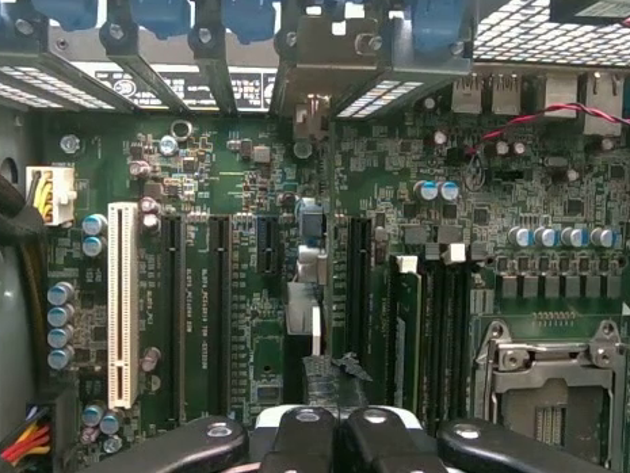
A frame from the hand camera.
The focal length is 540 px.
The z-distance from the camera to the point at column 42, row 56 is 122 millimetres.
The camera sees the point at column 454, row 348 at a depth of 250 millimetres.
In this image, the depth of the point at column 596, row 300 is roughly 257 millimetres.
The camera is separated from the point at column 496, row 27 by 161 millimetres.
From the look of it, the point at column 114, row 4 is 116 millimetres from the camera.
The point at column 110, row 388 has a depth from the camera of 224 millimetres.
